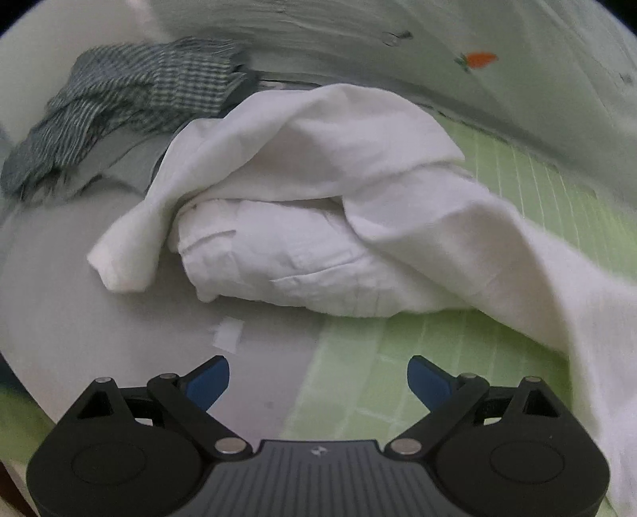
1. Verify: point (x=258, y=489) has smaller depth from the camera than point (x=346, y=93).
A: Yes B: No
A
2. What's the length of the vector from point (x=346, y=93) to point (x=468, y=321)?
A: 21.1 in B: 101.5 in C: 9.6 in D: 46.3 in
C
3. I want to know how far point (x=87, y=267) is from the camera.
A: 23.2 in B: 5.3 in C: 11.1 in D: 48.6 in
C
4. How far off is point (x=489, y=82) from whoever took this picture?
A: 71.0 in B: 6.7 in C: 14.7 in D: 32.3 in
C
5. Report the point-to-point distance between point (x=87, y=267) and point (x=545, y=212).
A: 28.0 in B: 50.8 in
A
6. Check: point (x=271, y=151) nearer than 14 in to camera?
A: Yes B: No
A
